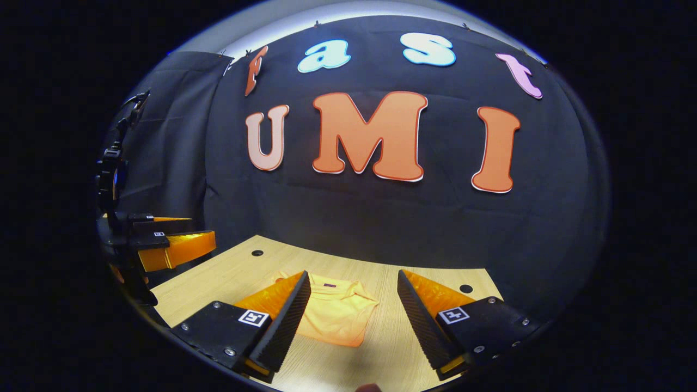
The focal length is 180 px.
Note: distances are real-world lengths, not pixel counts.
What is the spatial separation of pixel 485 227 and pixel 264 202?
0.860 meters

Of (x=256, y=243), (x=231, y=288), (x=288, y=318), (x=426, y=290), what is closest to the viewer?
(x=288, y=318)

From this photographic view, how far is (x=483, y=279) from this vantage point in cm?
42.4

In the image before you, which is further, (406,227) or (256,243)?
(256,243)

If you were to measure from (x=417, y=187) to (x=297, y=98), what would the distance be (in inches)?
20.51

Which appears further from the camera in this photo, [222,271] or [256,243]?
[256,243]

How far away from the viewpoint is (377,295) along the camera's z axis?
435 millimetres

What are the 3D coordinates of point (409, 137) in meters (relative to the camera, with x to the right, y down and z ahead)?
(0.163, -0.196, 0.432)

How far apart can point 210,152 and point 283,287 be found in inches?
32.55

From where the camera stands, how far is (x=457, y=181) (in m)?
0.428

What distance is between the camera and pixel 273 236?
75.3 cm

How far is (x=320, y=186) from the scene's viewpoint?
22.69 inches

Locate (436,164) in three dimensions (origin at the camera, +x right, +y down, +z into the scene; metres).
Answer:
(0.240, -0.113, 0.434)

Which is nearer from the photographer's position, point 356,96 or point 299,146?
point 356,96

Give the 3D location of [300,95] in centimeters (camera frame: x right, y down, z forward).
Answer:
(-16.9, -41.5, 48.4)

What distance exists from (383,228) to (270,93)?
72.3 cm

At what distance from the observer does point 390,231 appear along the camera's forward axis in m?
0.555

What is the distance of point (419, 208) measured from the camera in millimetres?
496

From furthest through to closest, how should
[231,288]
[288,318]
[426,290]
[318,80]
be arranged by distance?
[318,80] > [231,288] > [426,290] > [288,318]

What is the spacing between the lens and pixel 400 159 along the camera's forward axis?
0.461 m

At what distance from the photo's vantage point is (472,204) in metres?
0.432

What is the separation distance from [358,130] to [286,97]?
32.3 centimetres

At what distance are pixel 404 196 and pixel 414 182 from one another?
5.4 centimetres
